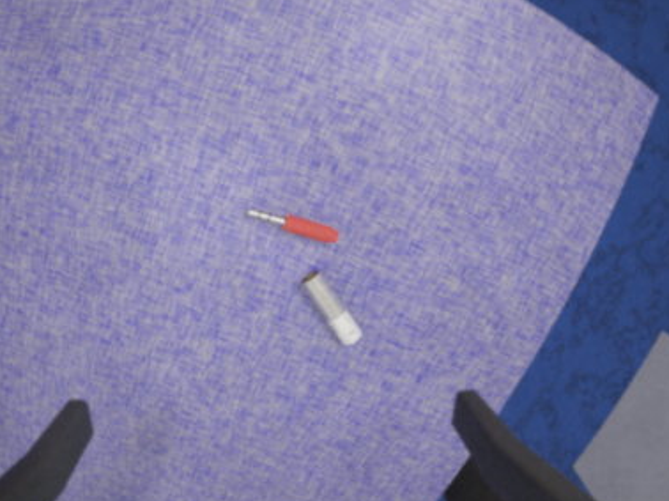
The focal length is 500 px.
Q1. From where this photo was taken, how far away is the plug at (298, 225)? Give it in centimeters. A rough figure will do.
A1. In camera coordinates, the plug at (298, 225) has a depth of 38cm.

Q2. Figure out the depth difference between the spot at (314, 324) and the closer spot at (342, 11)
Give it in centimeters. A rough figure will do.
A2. The difference in camera distance, the spot at (314, 324) minus the spot at (342, 11), is 7cm.

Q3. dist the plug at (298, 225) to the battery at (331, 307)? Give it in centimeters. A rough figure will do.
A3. The plug at (298, 225) and the battery at (331, 307) are 7cm apart.

